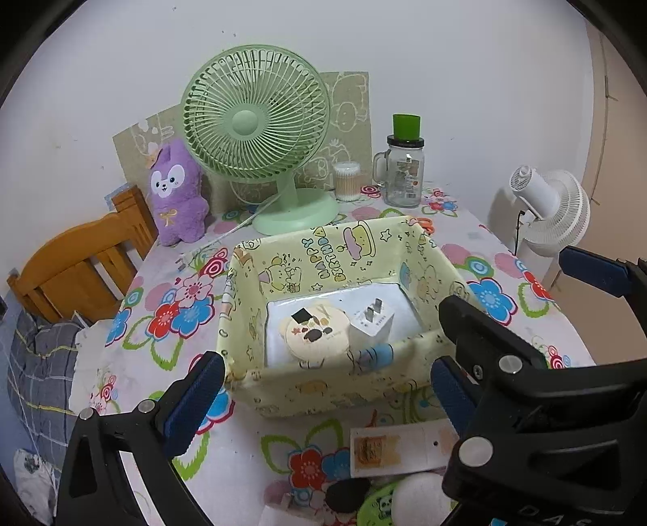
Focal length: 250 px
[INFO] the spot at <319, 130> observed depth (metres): 0.296
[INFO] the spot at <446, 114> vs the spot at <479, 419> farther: spot at <446, 114>
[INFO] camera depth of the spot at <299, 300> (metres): 0.301
